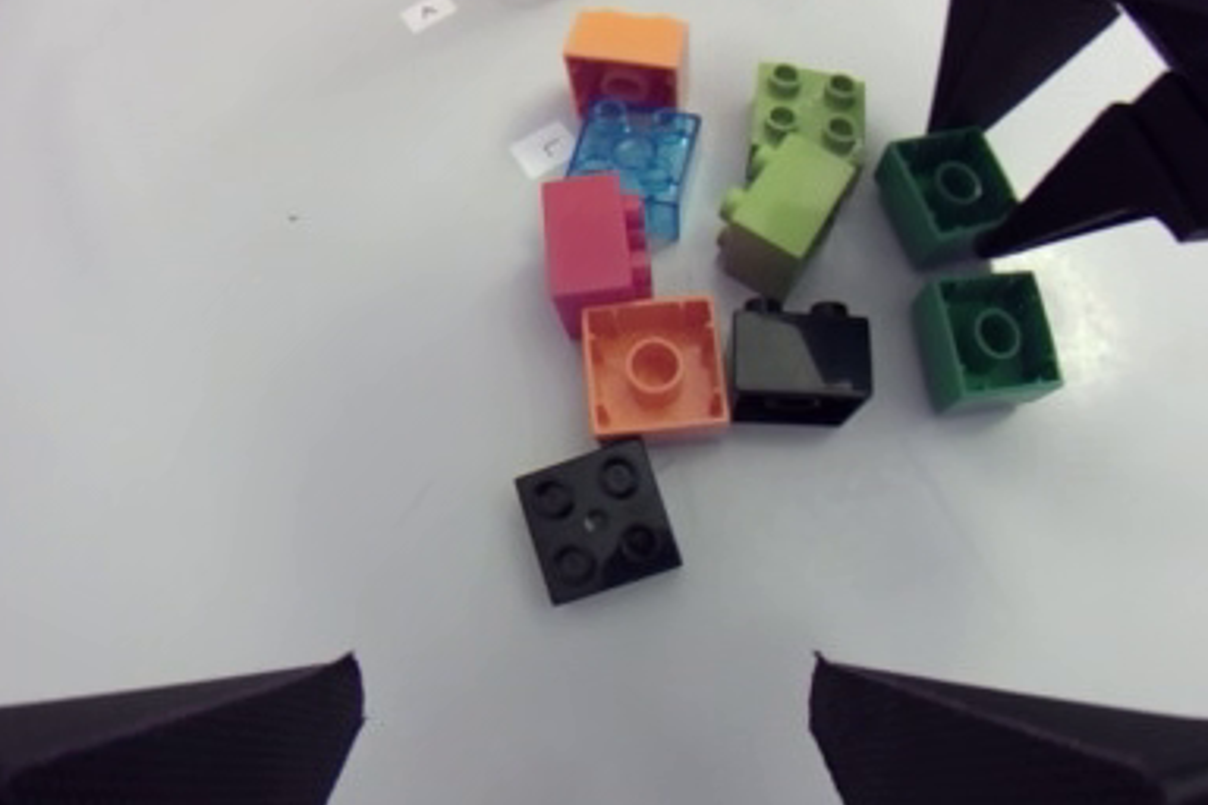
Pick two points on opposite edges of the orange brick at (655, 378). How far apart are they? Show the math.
True size: about 3.2 cm
Endpoints: (648, 300), (660, 431)
Size in pixels = sqrt((660 - 648)^2 + (431 - 300)^2) = 132 px
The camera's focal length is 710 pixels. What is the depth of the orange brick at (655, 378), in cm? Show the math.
Depth = focal length * true size / size in pixels = 710 * 3.2 / 132 = 17.2 cm
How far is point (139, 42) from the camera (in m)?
0.235
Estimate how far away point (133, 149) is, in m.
0.223
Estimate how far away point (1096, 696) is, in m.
0.158
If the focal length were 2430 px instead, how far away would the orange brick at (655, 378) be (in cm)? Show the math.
Depth = focal length * true size / size in pixels = 2430 * 3.2 / 132 = 58.9 cm
